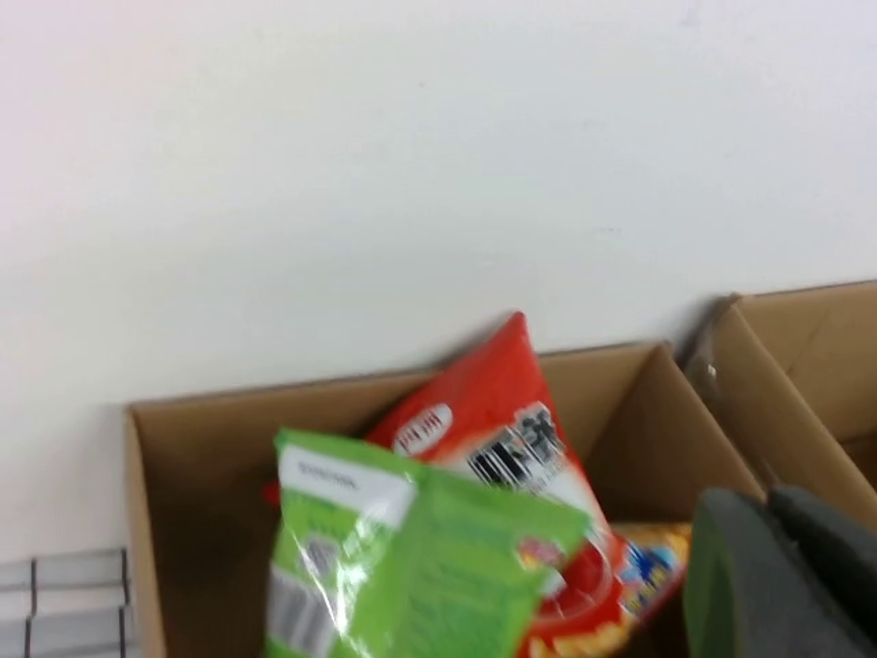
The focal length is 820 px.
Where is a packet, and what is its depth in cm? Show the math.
Location: (403, 561)
Edge pixels: (276, 544), (566, 559)
Apparent span = √((566 - 276)² + (559 - 544)²) = 290 px
True span ≈ 12.1 cm
Distance from the camera = focal length · true span / apparent span = 820 · 12.1 / 290 = 34.2 cm
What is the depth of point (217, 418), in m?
0.432
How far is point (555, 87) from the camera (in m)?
0.354
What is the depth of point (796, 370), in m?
0.573
